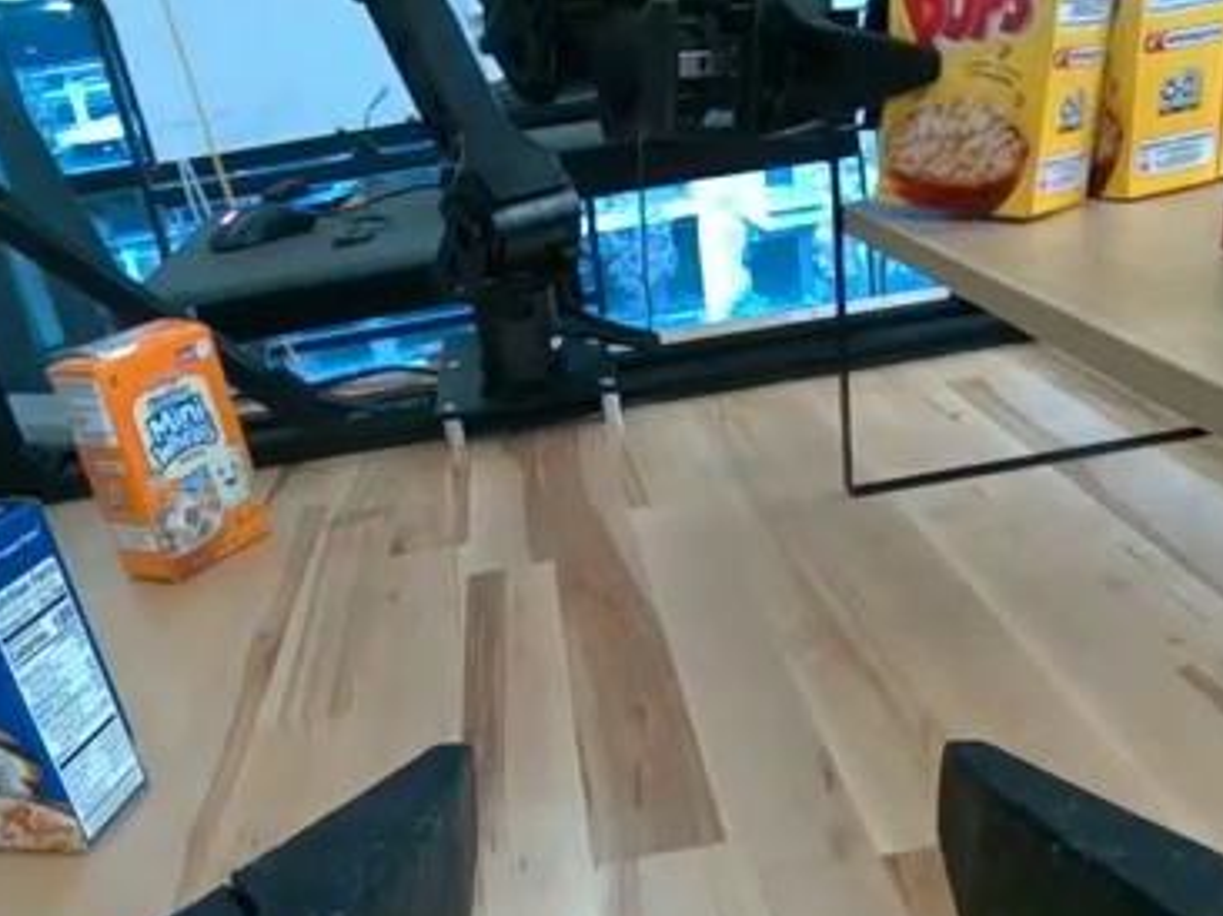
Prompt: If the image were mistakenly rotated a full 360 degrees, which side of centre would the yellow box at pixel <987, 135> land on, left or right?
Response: right

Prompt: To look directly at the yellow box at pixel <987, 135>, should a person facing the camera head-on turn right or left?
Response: left

